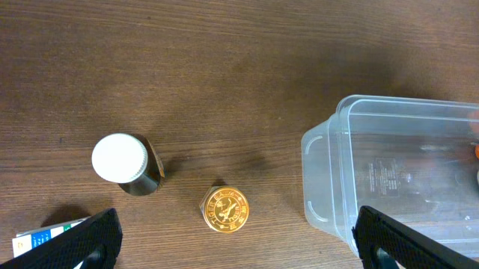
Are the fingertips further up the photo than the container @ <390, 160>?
No.
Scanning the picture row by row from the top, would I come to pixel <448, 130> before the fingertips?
Yes.
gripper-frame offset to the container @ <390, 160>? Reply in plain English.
You'd move 19.6cm to the right, 9.6cm down and 19.8cm forward.
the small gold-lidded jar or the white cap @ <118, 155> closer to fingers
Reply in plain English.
The closer one is the white cap.
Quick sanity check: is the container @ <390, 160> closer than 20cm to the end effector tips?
No.
